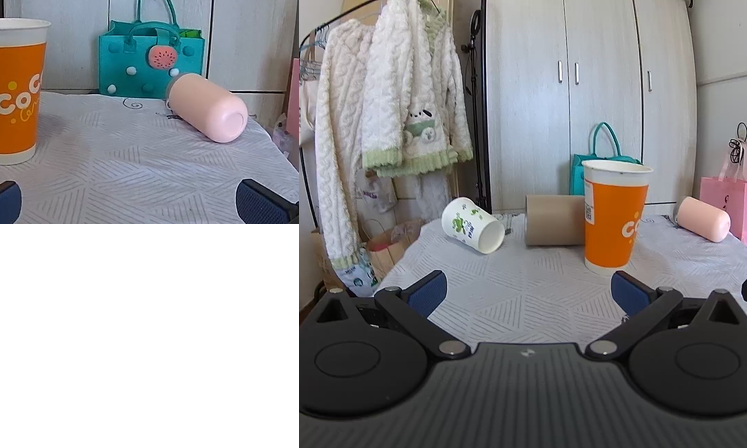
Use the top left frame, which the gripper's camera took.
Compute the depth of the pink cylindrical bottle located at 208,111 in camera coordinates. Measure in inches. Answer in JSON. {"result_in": 14.7}
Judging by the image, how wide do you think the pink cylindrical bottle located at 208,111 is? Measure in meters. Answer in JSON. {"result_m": 0.059}
